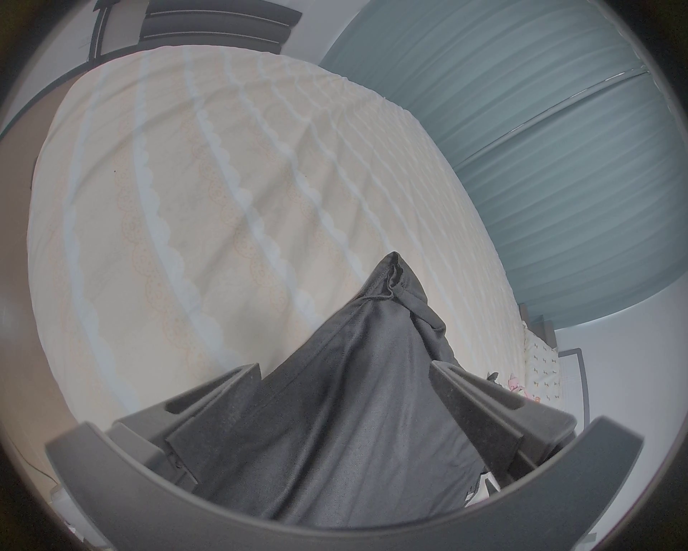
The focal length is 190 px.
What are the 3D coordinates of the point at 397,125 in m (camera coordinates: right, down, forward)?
(0.202, -0.554, 0.555)

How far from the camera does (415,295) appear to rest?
22.5 centimetres

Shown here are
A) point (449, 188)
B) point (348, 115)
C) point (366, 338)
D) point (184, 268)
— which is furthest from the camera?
point (449, 188)

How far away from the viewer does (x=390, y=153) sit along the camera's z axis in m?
0.384

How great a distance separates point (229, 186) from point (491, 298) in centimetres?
75.9

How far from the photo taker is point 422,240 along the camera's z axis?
32.3 centimetres

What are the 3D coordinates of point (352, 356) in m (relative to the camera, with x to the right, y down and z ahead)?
(0.009, 0.075, 0.165)

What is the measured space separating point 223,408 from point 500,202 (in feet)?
5.448

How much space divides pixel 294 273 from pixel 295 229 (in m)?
0.045

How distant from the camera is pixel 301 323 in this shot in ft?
0.500

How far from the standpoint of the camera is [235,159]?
0.154 m

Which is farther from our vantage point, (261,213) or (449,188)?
(449,188)

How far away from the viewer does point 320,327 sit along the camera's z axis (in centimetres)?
15.9

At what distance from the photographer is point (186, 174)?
12.2 cm

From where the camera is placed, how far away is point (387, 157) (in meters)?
0.365

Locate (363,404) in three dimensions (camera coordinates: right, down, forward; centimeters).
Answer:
(1.9, 12.2, 15.5)

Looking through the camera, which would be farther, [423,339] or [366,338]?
[423,339]

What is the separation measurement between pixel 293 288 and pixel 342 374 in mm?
88

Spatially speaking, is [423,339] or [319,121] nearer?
[423,339]

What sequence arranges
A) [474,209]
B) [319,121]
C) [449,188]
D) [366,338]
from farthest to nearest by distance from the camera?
[474,209], [449,188], [319,121], [366,338]

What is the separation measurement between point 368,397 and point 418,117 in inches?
68.47

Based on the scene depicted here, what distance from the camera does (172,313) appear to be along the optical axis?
9.8cm

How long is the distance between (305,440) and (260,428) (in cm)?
3.9
